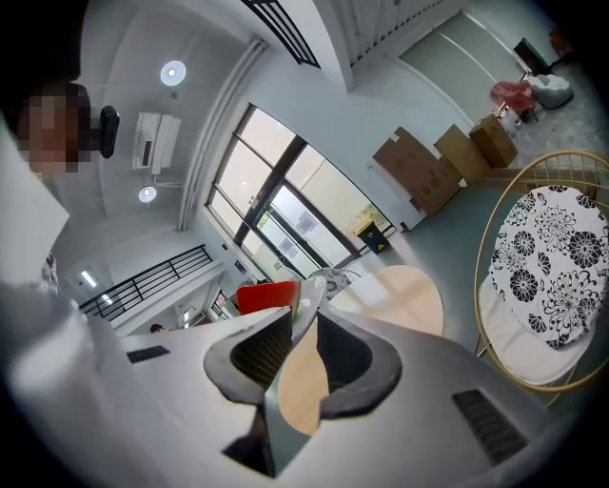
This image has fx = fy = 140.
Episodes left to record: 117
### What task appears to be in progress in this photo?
No specific task is evident, as the gripper is open and holds nothing while facing a room with tables and chairs.

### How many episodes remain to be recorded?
There are 117 episodes left to record.

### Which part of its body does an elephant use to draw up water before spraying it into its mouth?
Its trunk

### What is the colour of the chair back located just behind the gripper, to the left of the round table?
Red

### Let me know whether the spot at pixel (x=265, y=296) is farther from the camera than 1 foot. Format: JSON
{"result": false}

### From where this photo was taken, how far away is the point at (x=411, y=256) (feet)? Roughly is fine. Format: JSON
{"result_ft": 5}

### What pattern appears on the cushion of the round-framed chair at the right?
The cushion bears a black floral pattern on a white background.

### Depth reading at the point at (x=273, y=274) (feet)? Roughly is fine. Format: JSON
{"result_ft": 13}

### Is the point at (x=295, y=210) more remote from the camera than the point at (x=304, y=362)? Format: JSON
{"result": true}

